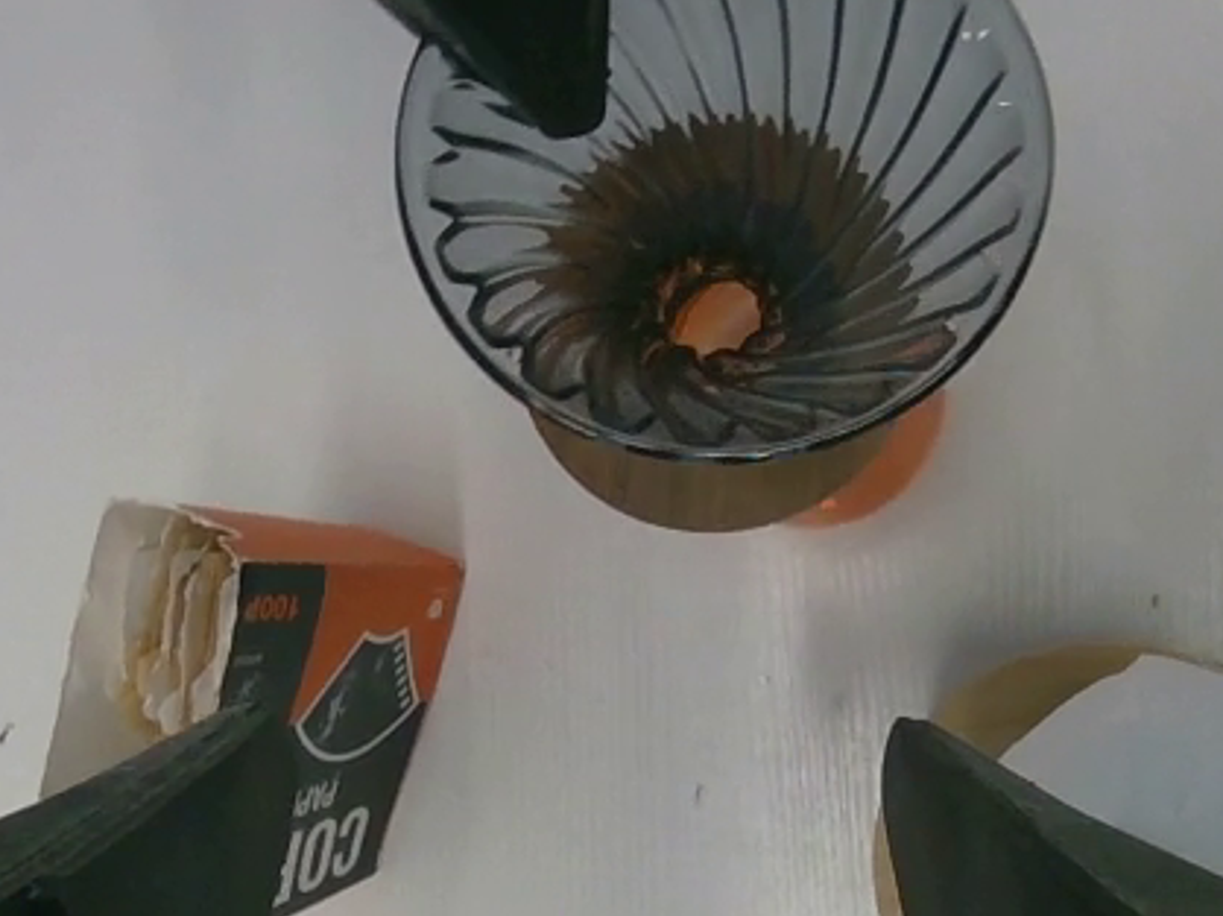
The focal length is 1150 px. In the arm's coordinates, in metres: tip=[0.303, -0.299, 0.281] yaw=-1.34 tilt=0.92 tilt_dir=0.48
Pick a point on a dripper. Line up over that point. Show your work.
Dripper: at (724, 185)
Where the gripper would land: (846, 645)
Gap right in the picture ≈ -0.007 m
Gap up in the picture ≈ 0.107 m
Picture right, in the arm's axes = (cos(yaw), sin(yaw)) = (cos(-1.34), sin(-1.34)) = (0.229, -0.973)
Picture up, in the arm's axes = (-sin(yaw), cos(yaw)) = (0.973, 0.229)
Move = gap right × picture right + gap up × picture up = -0.007 × (0.229, -0.973) + 0.107 × (0.973, 0.229) = (0.103, 0.031) m
Goal = tip + move = (0.303, -0.299) + (0.103, 0.031) = (0.406, -0.268) m
Length of the move = √(0.103² + 0.031²) = 0.108 m
Lined up before moving (within 0.02 m)? 0.108 ≥ 0.02, so no
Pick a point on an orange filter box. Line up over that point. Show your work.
Orange filter box: at (273, 686)
Where the gripper would land: (846, 645)
Gap right in the picture ≈ -0.161 m
Gap up in the picture ≈ -0.011 m
Picture right, in the arm's axes = (cos(yaw), sin(yaw)) = (cos(-1.34), sin(-1.34)) = (0.229, -0.973)
Picture up, in the arm's axes = (-sin(yaw), cos(yaw)) = (0.973, 0.229)
Move = gap right × picture right + gap up × picture up = -0.161 × (0.229, -0.973) + (-0.011) × (0.973, 0.229) = (-0.048, 0.154) m
Goal = tip + move = (0.303, -0.299) + (-0.048, 0.154) = (0.255, -0.145) m
Length of the move = √((-0.048)² + 0.154²) = 0.161 m
Lined up before moving (within 0.02 m)? 0.161 ≥ 0.02, so no
